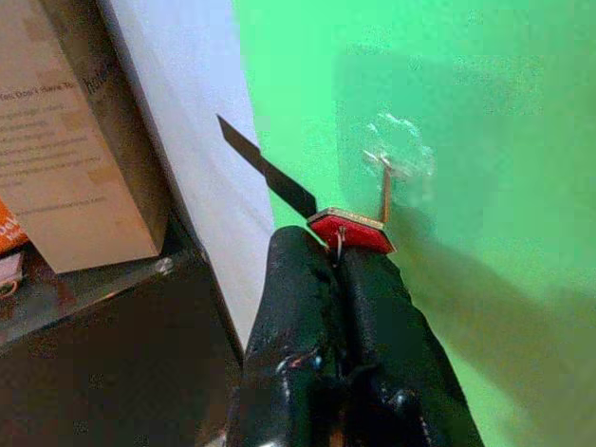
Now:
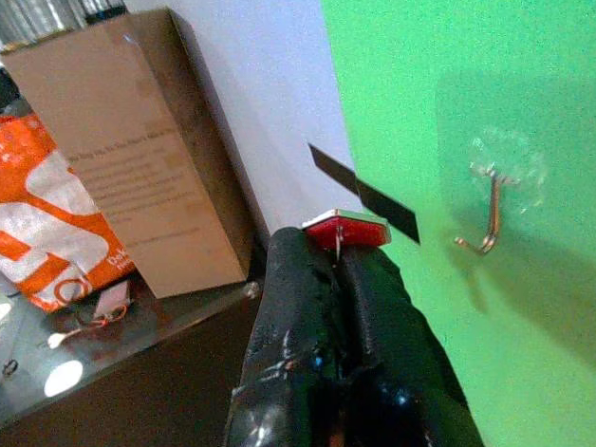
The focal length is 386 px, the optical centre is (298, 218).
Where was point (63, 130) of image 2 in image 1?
out of view
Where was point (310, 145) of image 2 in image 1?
[218, 116]
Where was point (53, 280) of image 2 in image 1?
out of view
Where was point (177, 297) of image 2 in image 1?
[80, 272]
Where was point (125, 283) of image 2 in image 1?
[16, 256]
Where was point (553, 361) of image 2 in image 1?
hidden
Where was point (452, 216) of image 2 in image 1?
[348, 204]
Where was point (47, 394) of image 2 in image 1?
out of view
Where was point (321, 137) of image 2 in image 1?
[228, 108]
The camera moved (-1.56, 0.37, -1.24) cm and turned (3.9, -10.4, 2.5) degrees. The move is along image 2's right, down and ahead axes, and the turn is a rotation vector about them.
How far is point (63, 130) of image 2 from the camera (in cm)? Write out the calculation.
In image 1: out of view, so can't triangulate
Estimated depth ~ 48.9 cm
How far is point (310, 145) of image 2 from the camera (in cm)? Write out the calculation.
In image 1: (218, 116)
Lens distortion: small
Corrected for the turn = (218, 116) rotated by (-3.9, 10.4, -2.5) degrees = (286, 147)
Shift in x = 286 - 310 = -24 px
Pixels from centre = 286 - 298 = -12 px
Depth = (focal length * move right - pixels from centre * move ahead) / shift = (386 * (-1.56) - (-12) * (-1.24)) / (-24) = (-602.16 - 14.88) / (-24) = -617.04 / (-24) = 25.7 cm
